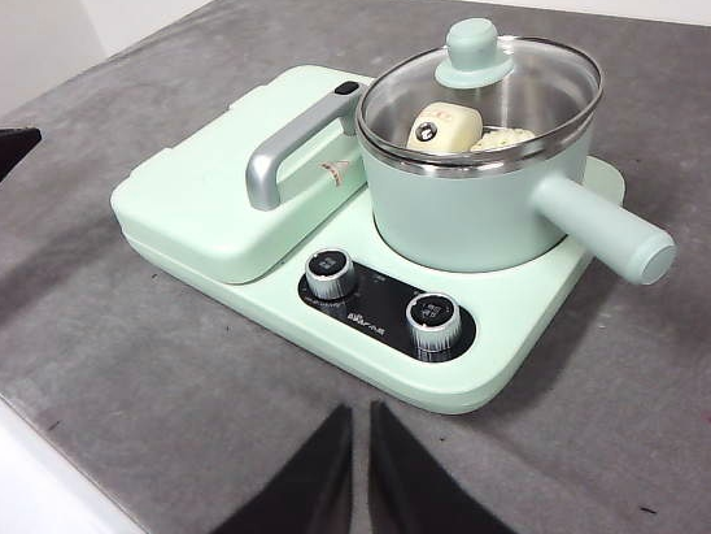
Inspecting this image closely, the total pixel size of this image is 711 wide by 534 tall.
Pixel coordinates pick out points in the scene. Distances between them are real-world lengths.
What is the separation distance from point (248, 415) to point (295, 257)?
0.119 meters

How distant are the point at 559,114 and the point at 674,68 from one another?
1.143 feet

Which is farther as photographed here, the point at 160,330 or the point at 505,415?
the point at 160,330

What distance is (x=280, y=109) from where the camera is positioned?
0.535 meters

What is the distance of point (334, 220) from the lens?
0.463 metres

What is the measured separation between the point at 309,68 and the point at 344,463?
545 mm

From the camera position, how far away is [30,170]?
0.717m

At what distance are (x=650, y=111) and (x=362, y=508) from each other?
0.481 metres

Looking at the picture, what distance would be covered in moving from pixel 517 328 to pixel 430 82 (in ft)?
0.607

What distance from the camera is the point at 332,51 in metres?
0.818

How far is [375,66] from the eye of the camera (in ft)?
2.504

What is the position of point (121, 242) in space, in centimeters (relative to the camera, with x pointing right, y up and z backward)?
(-23.2, 2.4, -58.3)

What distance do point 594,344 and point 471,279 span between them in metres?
0.100

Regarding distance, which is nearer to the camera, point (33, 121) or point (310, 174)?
point (310, 174)

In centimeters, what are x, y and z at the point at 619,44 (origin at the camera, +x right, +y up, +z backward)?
(30.9, 26.0, -69.4)

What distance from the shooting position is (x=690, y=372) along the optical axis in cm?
37.9

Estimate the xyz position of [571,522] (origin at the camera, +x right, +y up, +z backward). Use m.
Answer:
(0.121, -0.143, -0.325)

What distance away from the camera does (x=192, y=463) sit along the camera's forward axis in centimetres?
39.3

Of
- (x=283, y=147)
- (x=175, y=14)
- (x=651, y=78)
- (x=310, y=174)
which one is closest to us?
(x=283, y=147)

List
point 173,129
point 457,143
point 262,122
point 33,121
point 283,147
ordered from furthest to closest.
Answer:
point 33,121 → point 173,129 → point 262,122 → point 283,147 → point 457,143

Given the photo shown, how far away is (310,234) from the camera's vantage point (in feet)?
1.489

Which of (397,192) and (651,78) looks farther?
(651,78)

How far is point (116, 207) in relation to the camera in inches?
18.91
